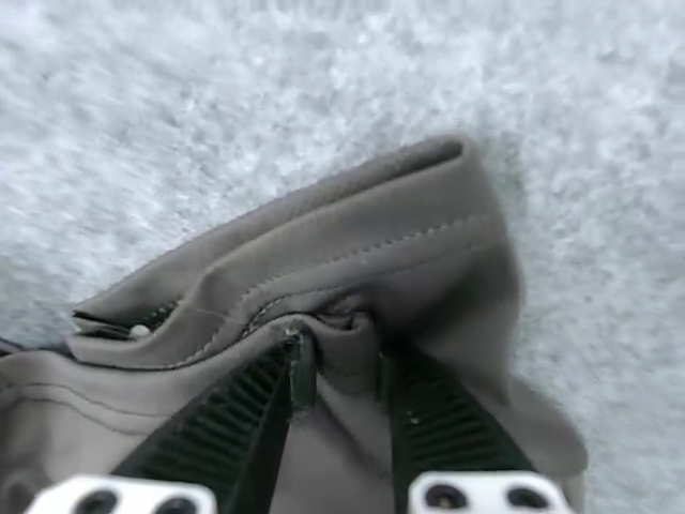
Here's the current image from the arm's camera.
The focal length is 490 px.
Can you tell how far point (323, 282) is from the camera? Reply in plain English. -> Approximately 111 millimetres.
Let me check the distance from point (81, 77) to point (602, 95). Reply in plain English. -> About 100 millimetres.
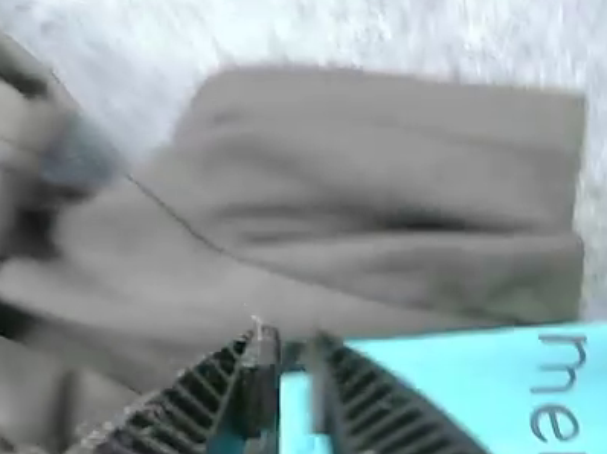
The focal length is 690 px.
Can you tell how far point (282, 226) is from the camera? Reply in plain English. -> Approximately 196 millimetres.
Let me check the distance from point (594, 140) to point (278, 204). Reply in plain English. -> About 92 millimetres.
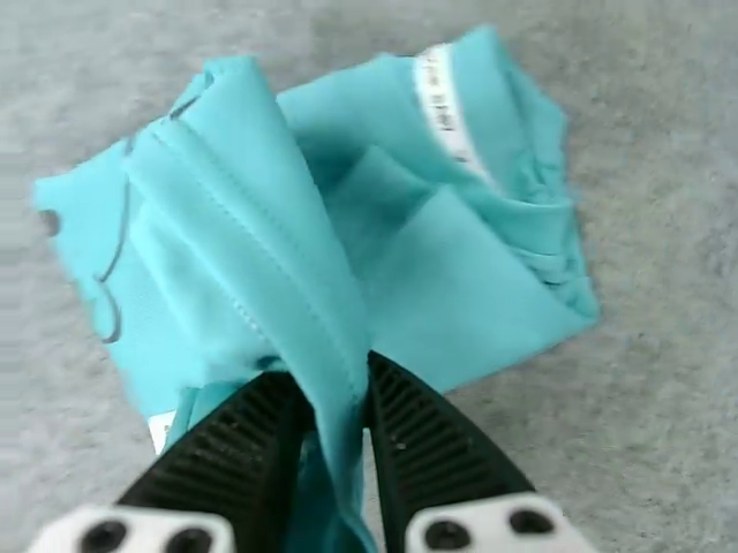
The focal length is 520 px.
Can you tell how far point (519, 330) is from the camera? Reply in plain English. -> Approximately 177 millimetres.
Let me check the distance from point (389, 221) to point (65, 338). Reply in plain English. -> About 139 millimetres.
